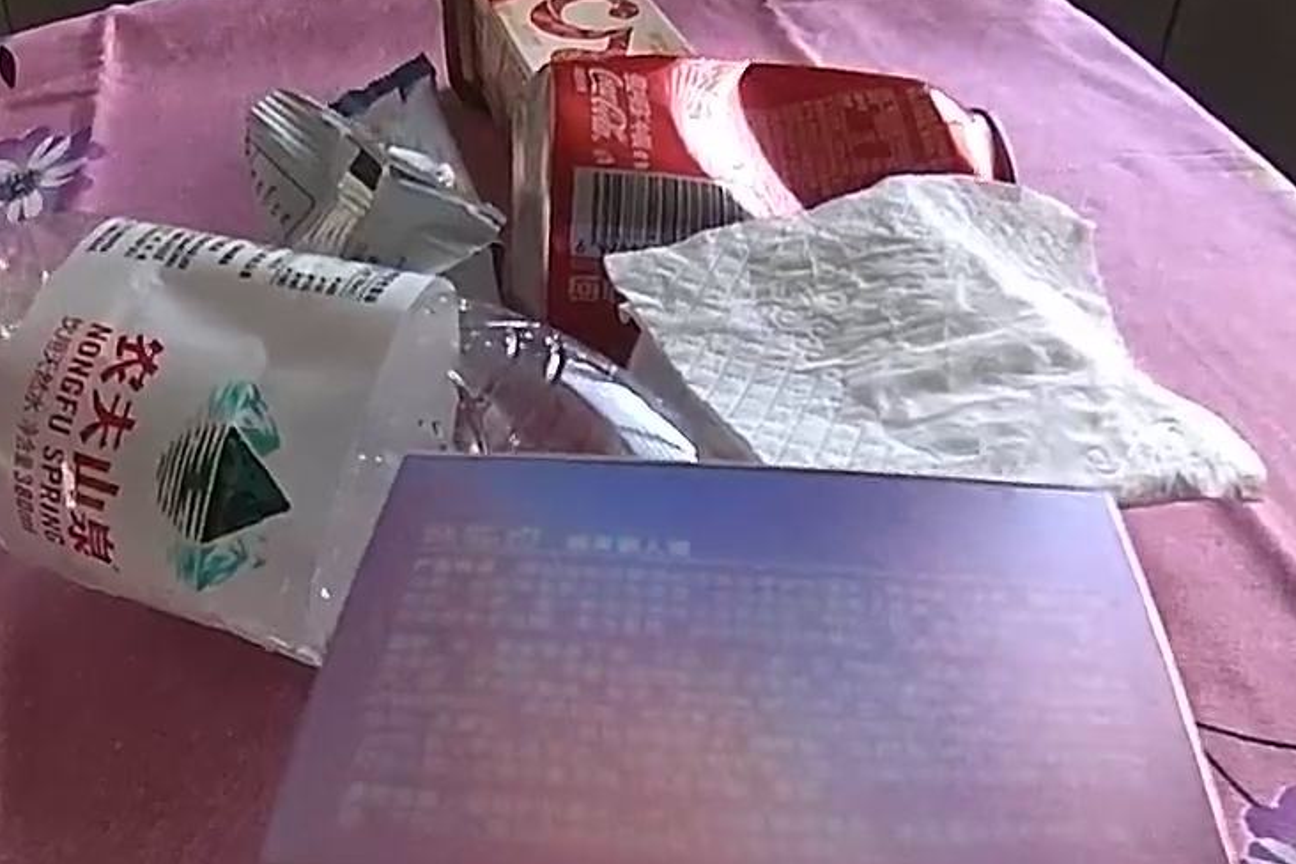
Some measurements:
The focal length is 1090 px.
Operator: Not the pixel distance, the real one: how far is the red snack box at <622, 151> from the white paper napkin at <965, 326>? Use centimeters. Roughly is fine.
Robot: 8 cm
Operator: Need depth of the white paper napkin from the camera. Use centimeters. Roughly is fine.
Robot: 19 cm
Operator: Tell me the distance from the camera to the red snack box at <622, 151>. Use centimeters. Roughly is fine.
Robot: 21 cm
